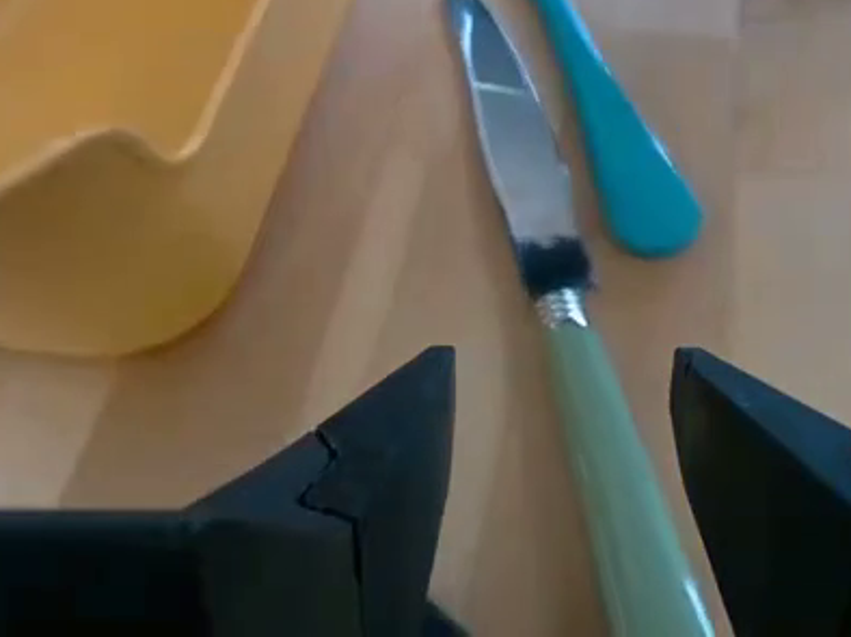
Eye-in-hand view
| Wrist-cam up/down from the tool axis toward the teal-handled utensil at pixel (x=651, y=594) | down |
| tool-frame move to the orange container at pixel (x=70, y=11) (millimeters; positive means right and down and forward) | [-151, -53, 145] |
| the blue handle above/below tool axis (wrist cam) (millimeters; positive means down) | -7 |
